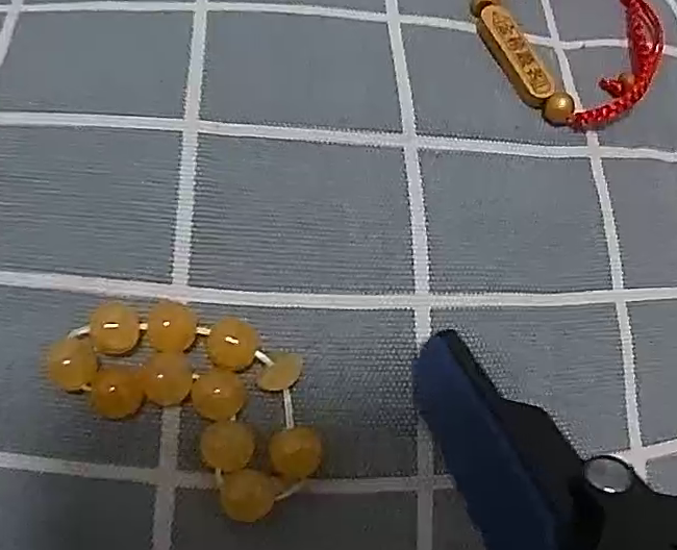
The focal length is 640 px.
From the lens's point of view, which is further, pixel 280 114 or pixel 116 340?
pixel 280 114

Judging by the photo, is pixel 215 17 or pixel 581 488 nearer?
pixel 581 488

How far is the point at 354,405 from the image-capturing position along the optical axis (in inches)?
4.89

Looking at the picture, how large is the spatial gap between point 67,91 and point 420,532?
123mm

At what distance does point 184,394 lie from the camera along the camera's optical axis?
117mm

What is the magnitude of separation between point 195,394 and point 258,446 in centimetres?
1.6

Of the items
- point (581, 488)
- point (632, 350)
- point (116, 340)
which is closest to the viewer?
point (581, 488)

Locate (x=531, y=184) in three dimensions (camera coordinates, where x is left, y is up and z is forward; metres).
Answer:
(-0.046, 0.020, 0.147)

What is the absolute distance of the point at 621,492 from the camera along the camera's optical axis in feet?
0.255

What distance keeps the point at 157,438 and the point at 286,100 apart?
0.260ft

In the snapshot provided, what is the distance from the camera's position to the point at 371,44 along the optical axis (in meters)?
0.153

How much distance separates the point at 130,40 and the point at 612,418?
14.3cm

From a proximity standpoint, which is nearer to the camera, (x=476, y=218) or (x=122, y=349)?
(x=122, y=349)

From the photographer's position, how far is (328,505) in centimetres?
11.7

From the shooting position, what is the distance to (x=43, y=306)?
0.117 m

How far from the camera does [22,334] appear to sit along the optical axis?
0.375 feet

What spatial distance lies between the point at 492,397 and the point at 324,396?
3.6 cm

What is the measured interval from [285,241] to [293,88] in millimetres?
38

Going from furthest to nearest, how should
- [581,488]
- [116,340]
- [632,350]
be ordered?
[632,350]
[116,340]
[581,488]

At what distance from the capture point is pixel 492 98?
153mm

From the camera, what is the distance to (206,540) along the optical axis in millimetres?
111

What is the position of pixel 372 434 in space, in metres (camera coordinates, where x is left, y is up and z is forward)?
(-0.007, -0.031, 0.123)

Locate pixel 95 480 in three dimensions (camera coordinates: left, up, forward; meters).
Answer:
(0.043, -0.040, 0.110)
